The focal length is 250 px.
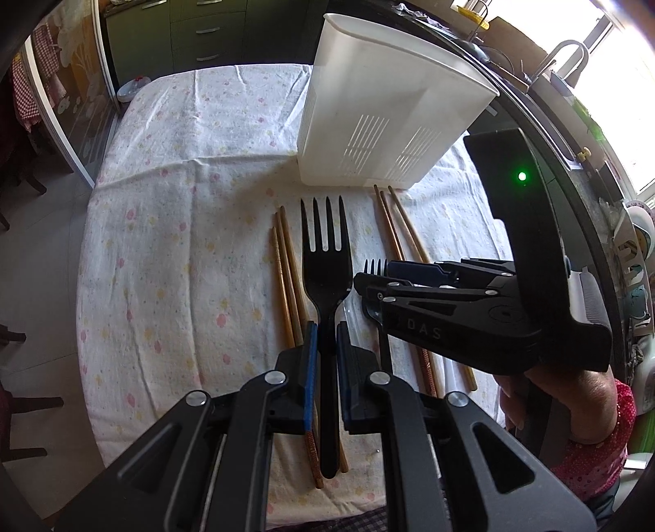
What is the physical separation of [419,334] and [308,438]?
0.413ft

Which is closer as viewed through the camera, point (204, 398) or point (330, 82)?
point (204, 398)

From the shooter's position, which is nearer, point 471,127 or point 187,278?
point 187,278

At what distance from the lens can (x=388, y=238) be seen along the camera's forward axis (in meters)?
0.242

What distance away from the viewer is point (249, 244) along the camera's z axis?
8.12 inches

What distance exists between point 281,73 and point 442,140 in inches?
11.48

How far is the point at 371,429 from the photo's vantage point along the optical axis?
0.066 metres

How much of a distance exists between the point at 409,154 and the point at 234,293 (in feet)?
0.646

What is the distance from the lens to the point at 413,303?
123 mm

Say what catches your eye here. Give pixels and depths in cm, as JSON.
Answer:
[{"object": "black fork", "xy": [326, 262], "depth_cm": 13.1}, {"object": "white basket", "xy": [385, 123], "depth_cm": 16.8}]

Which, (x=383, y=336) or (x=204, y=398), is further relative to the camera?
(x=383, y=336)

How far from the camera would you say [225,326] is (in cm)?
18.0

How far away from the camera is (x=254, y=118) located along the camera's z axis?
0.261 metres

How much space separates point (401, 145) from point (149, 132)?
0.960 feet

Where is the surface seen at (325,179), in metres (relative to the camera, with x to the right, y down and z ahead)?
(0.000, -0.086, 0.235)

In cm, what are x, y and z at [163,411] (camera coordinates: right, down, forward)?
(-12.6, 11.1, 14.2)

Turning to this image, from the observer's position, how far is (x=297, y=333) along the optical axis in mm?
188

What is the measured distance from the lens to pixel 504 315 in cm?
8.8
